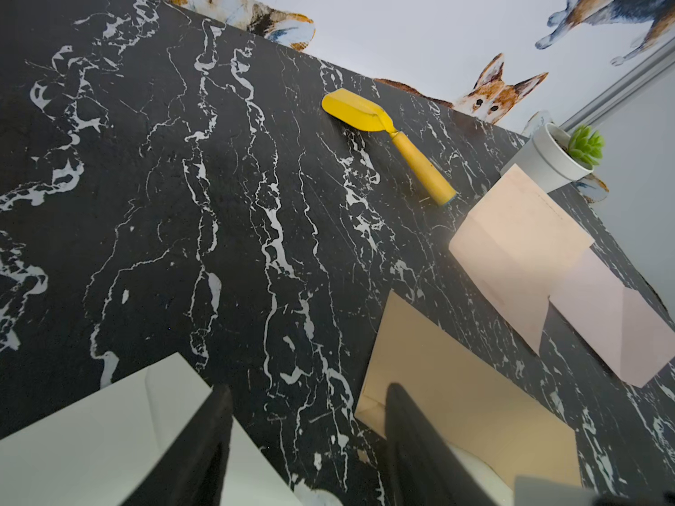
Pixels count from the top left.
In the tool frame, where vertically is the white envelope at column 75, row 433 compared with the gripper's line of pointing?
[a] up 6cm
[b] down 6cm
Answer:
b
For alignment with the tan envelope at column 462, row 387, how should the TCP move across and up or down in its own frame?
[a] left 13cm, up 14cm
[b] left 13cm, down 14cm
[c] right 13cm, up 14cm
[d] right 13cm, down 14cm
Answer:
d
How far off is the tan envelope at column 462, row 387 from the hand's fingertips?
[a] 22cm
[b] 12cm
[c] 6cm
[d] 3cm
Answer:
a
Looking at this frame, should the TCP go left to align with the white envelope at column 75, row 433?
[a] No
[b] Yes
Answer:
b
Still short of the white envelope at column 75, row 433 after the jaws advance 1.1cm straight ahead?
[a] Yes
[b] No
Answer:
a
